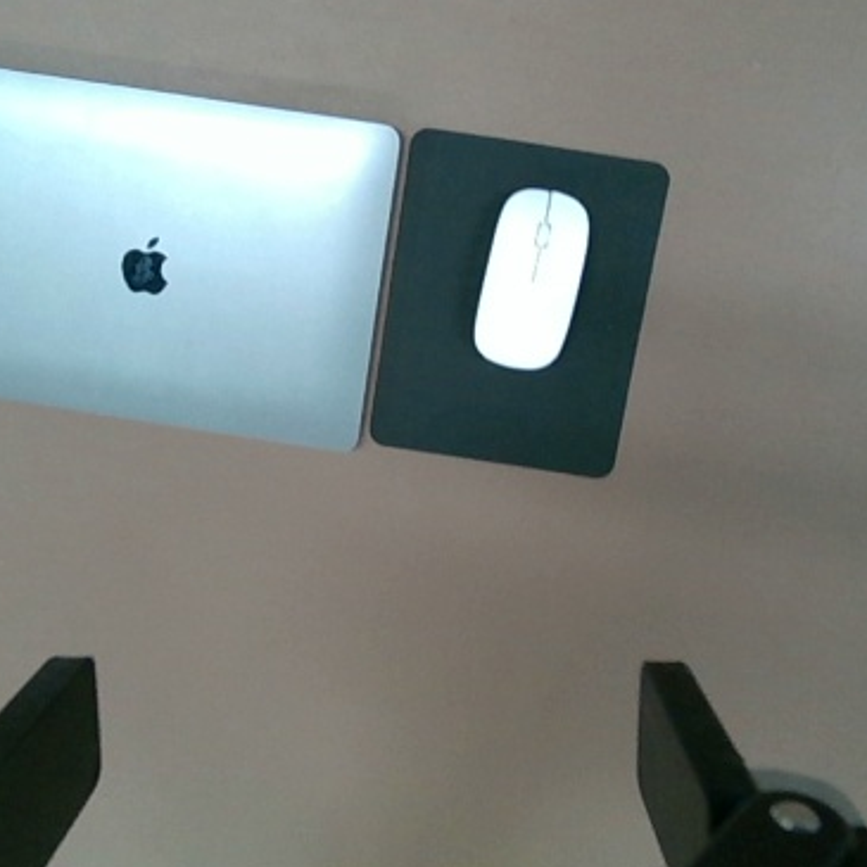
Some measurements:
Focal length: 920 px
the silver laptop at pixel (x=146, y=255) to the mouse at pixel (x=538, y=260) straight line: 25.1 cm.
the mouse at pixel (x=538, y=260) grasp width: 5.8 cm.
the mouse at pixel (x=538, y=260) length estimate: 11.4 cm.
